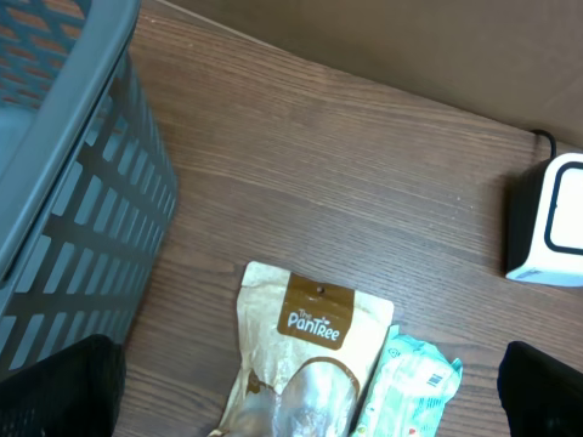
> distance gripper fingertips→the PanTree snack bag @ (310, 352)? In centimeters, please. Reply in plain English.
Straight-line range from the fingertips to the PanTree snack bag @ (310, 352): 27.9 cm.
> distance gripper fingertips→the scanner @ (571, 223)? In centimeters, please. Tell me briefly.
Straight-line range from the fingertips to the scanner @ (571, 223): 36.1 cm.
